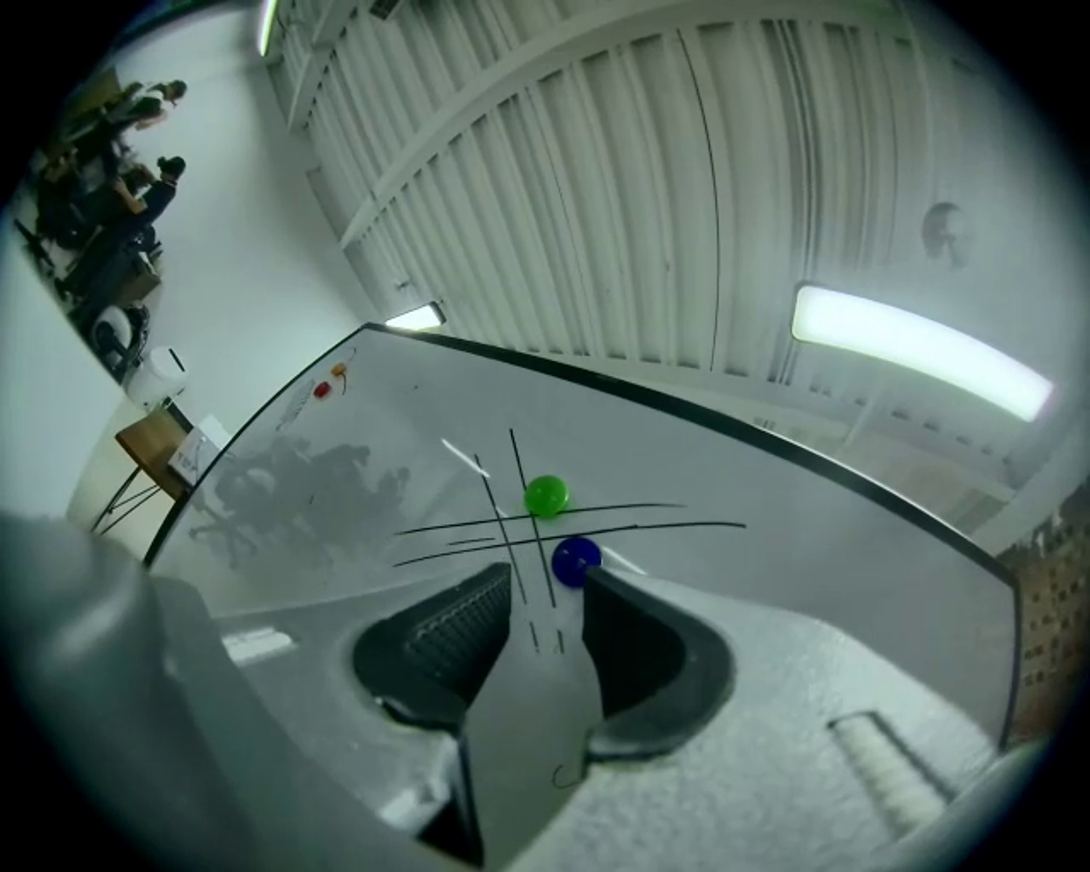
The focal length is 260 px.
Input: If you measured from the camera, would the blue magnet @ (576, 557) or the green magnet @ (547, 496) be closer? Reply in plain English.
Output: For the blue magnet @ (576, 557) versus the green magnet @ (547, 496), closer to the camera is the blue magnet.
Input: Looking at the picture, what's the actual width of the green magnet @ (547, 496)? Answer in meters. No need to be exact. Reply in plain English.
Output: To fit around the green magnet @ (547, 496), the fingers should spread 0.03 meters.
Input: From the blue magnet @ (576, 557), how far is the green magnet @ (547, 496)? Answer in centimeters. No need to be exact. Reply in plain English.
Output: The direct distance between the blue magnet @ (576, 557) and the green magnet @ (547, 496) works out to 4 centimeters.
